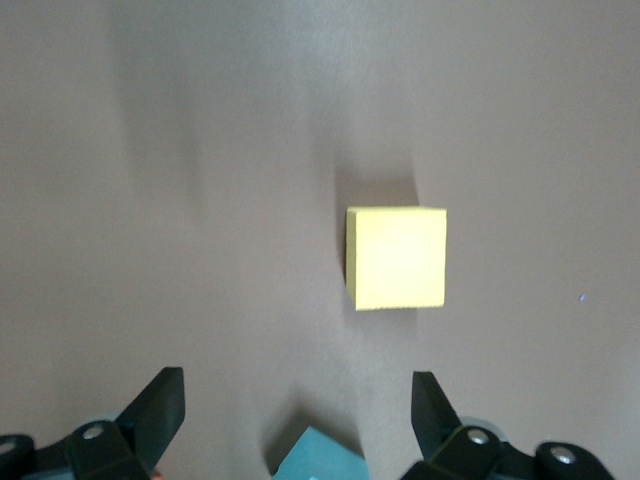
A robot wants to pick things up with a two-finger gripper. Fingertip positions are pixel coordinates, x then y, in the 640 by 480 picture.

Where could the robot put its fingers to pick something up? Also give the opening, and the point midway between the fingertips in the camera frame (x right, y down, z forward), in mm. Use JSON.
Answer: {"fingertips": [[386, 194], [391, 309]], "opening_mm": 85, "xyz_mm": [48, 7, 284]}

